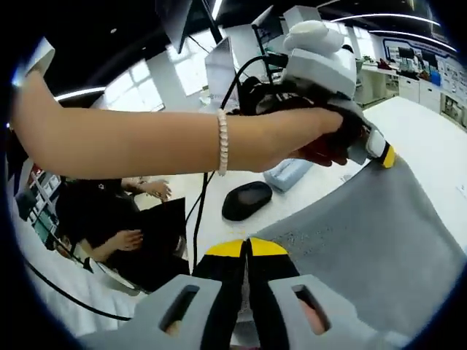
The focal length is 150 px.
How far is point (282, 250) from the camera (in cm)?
8.9
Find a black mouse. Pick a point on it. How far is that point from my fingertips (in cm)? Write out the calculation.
Where the fingertips would meet: pixel (254, 233), depth: about 12.8 cm
Black mouse: pixel (244, 200), depth: about 27.2 cm
Ahead = object depth - fingertip depth = 27.2 - 12.8 = 14.4 cm
Right of the fingertips: about -0.7 cm
Down from the fingertips: about -0.1 cm
Distance = sqrt(ahead^2 + right^2 + down^2) = sqrt(14.4^2 + (-0.7)^2 + (-0.1)^2) = 14.4 cm
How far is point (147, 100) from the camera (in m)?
3.43
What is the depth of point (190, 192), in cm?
38.6
